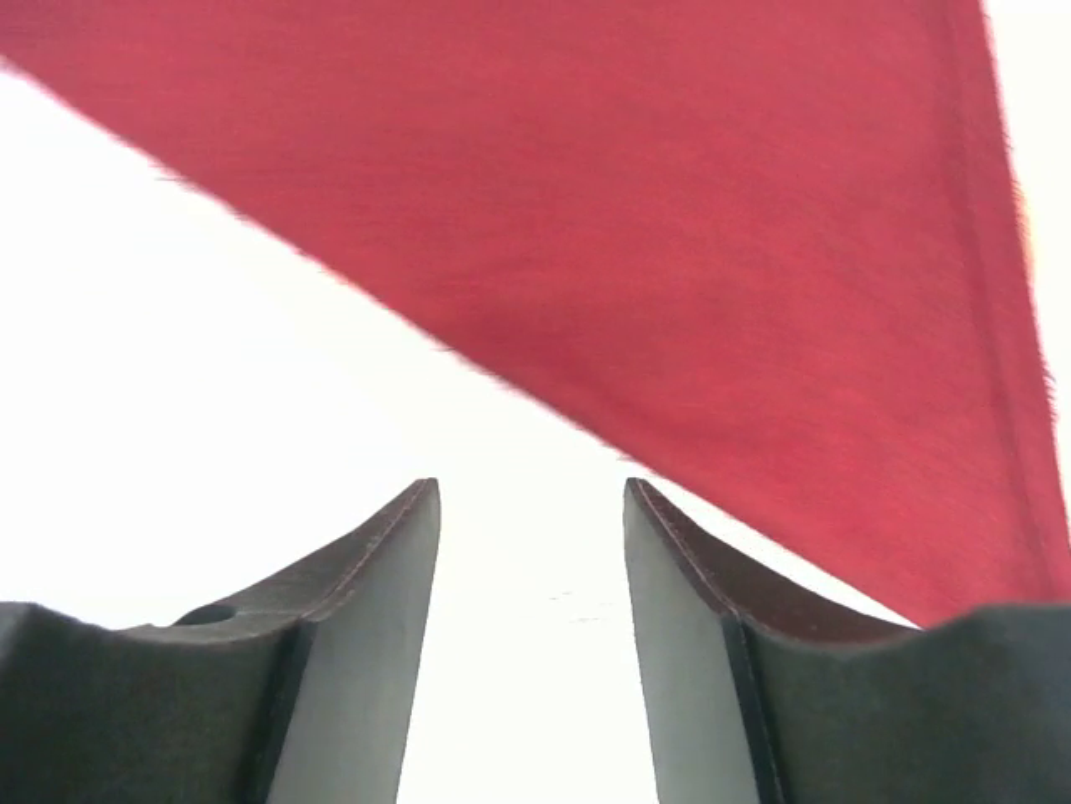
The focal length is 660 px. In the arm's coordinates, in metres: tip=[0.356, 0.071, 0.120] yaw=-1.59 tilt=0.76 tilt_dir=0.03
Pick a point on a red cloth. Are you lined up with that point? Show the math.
Red cloth: pixel (715, 225)
Spot straight below the gripper: (546, 426)
Error right in the picture ≈ 0.062 m
Error up in the picture ≈ 0.075 m
Picture right, in the arm's axes = (cos(yaw), sin(yaw)) = (cos(-1.59), sin(-1.59)) = (-0.019, -1.000)
Picture up, in the arm's axes = (-sin(yaw), cos(yaw)) = (1.000, -0.019)
Move = error right * picture right + error up * picture up = 0.062 * (-0.019, -1.000) + 0.075 * (1.000, -0.019) = (0.074, -0.063) m
Goal = tip + move = (0.356, 0.071) + (0.074, -0.063) = (0.430, 0.008) m
Length of the move = sqrt(0.074^2 + (-0.063)^2) = 0.097 m
Lined up (within 0.02 m)? 0.097 >= 0.02, so no
